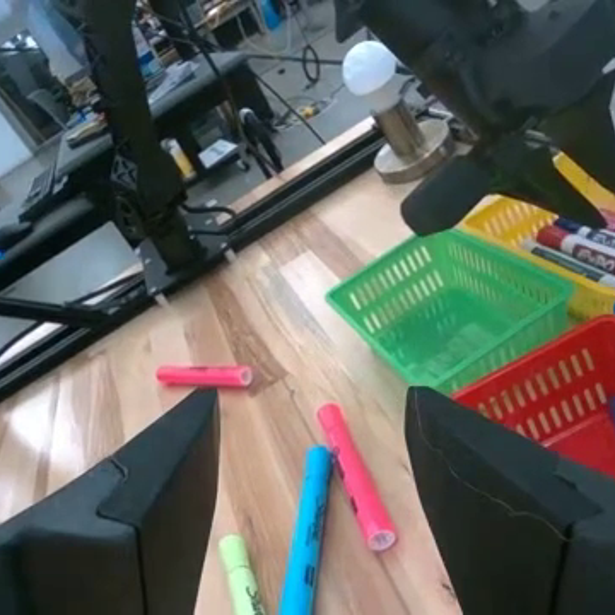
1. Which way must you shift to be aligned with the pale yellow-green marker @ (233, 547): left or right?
left
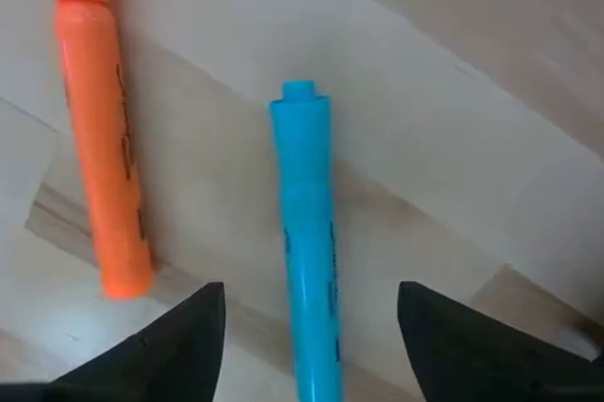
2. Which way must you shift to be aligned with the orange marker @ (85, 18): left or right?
left
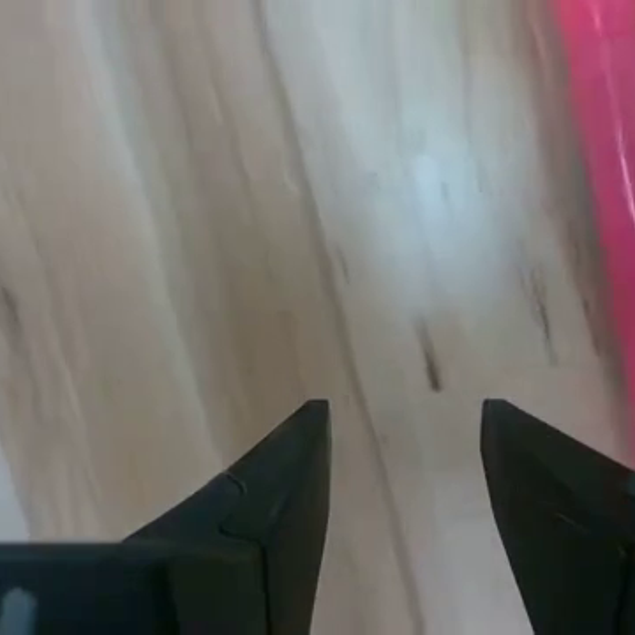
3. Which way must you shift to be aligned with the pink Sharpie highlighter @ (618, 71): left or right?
right
